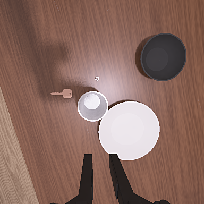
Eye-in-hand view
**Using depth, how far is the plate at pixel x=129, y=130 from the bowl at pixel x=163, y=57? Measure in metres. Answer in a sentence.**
Taking depth into account, the plate at pixel x=129, y=130 and the bowl at pixel x=163, y=57 are 0.228 m apart.

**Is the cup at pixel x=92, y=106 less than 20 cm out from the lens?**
No.

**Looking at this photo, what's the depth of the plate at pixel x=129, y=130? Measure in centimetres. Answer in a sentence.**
The distance between the lens and the plate at pixel x=129, y=130 is 44.9 cm.

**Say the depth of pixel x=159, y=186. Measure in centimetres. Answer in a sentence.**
The estimated depth of pixel x=159, y=186 from the camera is 49.3 cm.

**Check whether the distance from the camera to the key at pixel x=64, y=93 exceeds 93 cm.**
No.

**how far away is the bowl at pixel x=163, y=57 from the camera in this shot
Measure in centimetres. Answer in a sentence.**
The bowl at pixel x=163, y=57 lies at roughly 42.4 cm from the camera.

